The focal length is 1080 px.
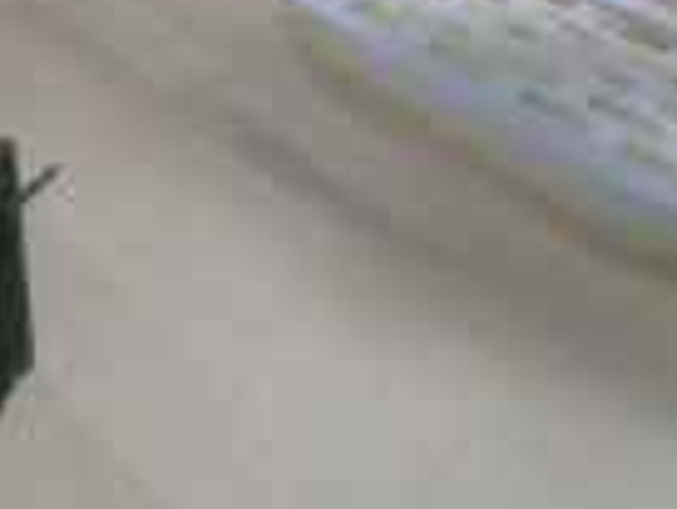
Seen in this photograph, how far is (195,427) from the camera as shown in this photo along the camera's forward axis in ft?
0.829

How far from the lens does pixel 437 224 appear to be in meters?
0.277

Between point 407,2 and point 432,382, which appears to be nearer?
point 432,382

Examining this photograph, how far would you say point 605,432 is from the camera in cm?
23.8

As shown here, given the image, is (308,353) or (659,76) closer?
(308,353)

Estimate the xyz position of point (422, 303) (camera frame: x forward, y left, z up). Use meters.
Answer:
(0.264, -0.020, -0.011)

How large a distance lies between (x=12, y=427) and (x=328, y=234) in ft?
0.295

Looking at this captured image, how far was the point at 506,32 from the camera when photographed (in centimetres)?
30.0

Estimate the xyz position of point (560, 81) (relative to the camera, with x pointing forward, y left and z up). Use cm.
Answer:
(28.6, -6.0, 4.7)

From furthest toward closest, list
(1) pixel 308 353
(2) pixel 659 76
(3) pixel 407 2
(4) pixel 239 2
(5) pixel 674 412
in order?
(4) pixel 239 2, (3) pixel 407 2, (2) pixel 659 76, (1) pixel 308 353, (5) pixel 674 412

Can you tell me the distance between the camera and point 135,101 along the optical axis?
0.318 metres

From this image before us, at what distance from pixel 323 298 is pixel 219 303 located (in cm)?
2.6

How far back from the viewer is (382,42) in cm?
28.5

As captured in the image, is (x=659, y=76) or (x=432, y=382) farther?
(x=659, y=76)

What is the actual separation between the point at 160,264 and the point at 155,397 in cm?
3.9

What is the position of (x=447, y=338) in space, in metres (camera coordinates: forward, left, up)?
(0.258, -0.026, -0.019)

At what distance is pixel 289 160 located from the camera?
297 millimetres

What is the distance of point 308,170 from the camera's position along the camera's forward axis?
0.293 m

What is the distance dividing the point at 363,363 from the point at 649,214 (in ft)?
0.246

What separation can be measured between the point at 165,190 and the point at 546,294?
107 mm

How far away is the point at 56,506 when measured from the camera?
9.69 inches

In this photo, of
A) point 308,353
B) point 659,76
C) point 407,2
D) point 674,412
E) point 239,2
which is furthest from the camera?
point 239,2

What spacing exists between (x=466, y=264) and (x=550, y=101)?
0.166 ft
